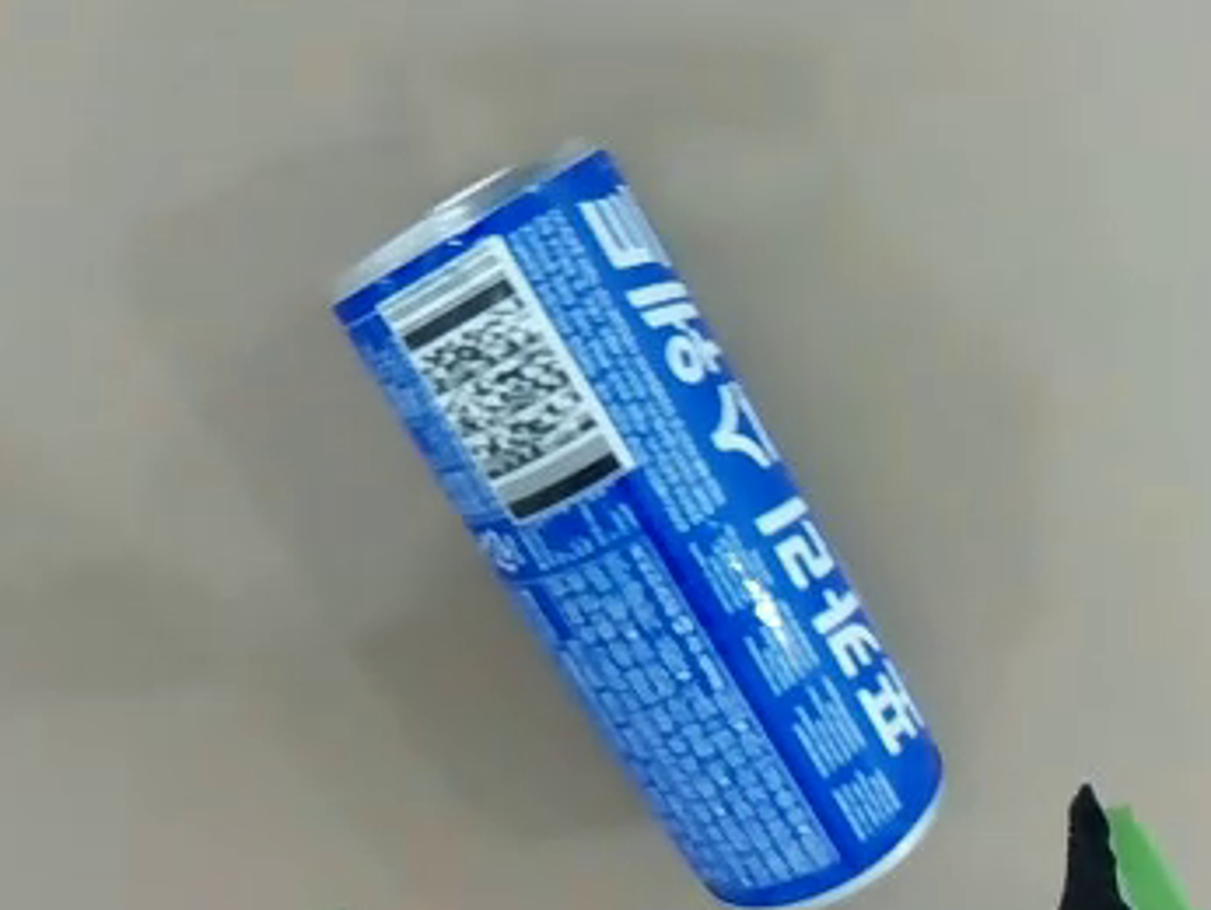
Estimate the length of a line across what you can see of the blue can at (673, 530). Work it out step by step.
Physical size ≈ 4.9 cm
Edge pixels: (529, 617), (785, 464)
Size in pixels = √((785 − 529)² + (617 − 464)²) = 298 px
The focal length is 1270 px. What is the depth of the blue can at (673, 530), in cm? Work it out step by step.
Depth = focal length × physical size / size in pixels = 1270 × 4.9 / 298 = 20.9 cm
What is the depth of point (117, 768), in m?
0.234
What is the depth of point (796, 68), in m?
0.244
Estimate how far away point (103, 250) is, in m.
0.216
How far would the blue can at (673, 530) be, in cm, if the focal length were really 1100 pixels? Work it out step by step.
Depth = focal length × physical size / size in pixels = 1100 × 4.9 / 298 = 18.1 cm
